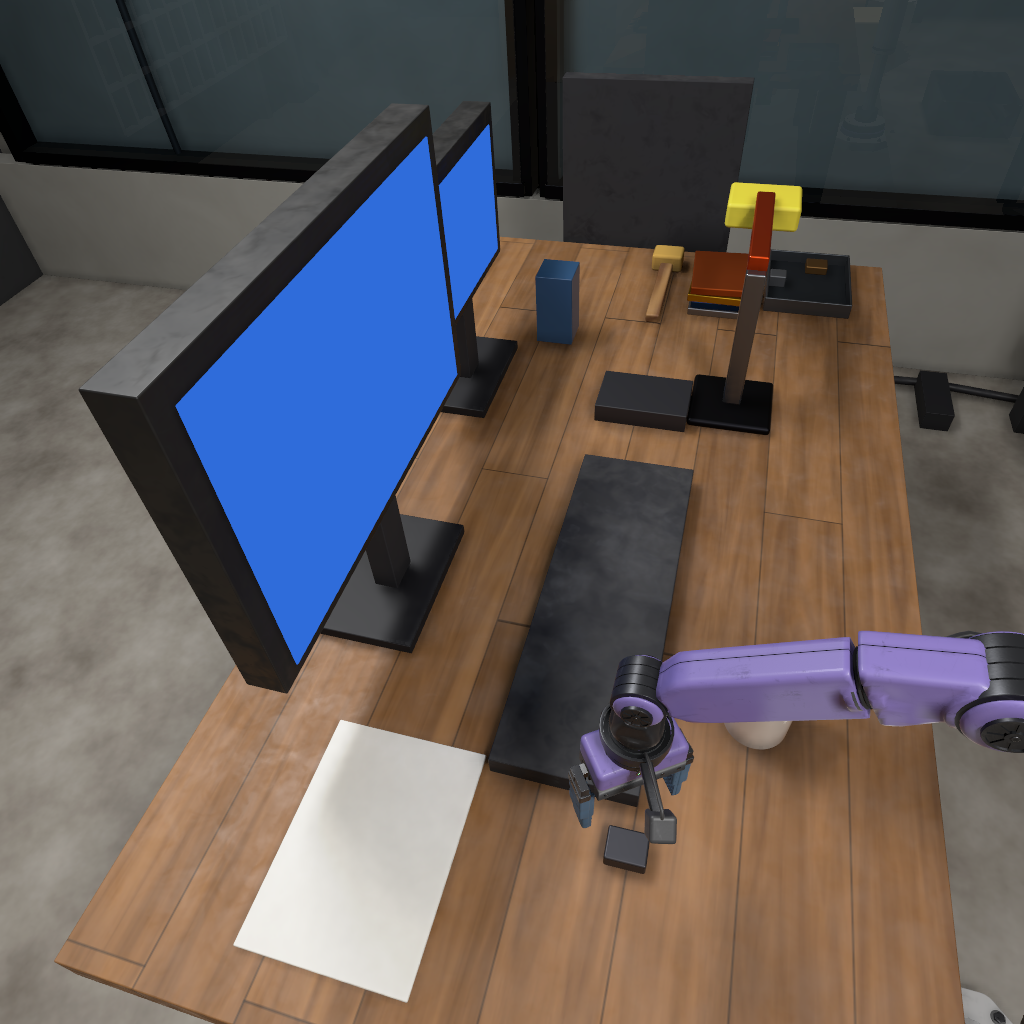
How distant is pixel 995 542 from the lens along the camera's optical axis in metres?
2.248

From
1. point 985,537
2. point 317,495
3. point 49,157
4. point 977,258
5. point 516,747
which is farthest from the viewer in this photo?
point 49,157

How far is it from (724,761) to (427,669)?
17.37 inches

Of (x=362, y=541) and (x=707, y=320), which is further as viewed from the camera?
(x=707, y=320)

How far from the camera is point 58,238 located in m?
3.563

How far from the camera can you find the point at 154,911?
3.002 feet

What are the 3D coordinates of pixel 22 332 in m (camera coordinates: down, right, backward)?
(-0.807, -2.200, -3.383)

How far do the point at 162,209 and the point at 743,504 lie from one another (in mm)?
3038

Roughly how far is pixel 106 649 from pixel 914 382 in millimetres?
2837

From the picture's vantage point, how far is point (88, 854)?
174.4 cm

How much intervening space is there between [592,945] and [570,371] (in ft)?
3.670

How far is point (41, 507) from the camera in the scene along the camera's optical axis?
2573mm

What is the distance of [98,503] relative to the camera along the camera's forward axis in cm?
257.2

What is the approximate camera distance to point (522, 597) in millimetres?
1219

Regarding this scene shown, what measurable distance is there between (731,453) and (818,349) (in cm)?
41.6

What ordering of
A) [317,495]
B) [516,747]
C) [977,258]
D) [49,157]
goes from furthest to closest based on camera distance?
[49,157] → [977,258] → [516,747] → [317,495]

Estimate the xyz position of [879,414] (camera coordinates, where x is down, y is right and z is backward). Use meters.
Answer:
(-0.193, 0.726, -1.488)

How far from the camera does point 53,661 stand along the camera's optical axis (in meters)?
2.127

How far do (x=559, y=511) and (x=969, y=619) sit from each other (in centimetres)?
140.3

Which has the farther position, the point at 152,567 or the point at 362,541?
the point at 152,567

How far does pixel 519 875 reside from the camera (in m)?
0.922

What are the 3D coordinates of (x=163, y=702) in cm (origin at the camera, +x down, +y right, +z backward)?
(51.0, -93.3, -201.5)
